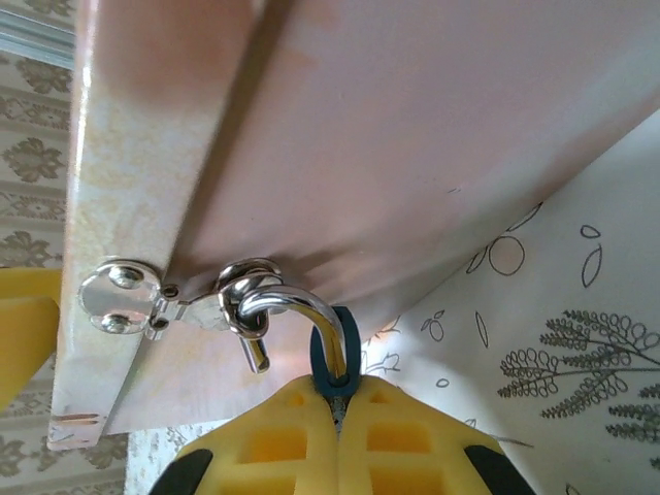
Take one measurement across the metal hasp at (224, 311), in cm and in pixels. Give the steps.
Real size ≈ 4.8 cm
Edges: (79, 299), (342, 322)
Apparent size = √((342 - 79)² + (322 - 299)²) = 264 px
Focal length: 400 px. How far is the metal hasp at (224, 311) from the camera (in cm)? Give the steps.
Depth = focal length · real size / apparent size = 400 · 4.8 / 264 = 7.3 cm
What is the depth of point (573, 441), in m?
0.077
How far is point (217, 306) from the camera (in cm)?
7.9
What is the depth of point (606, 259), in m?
0.075
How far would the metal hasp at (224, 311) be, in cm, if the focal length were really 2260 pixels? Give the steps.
Depth = focal length · real size / apparent size = 2260 · 4.8 / 264 = 41.1 cm
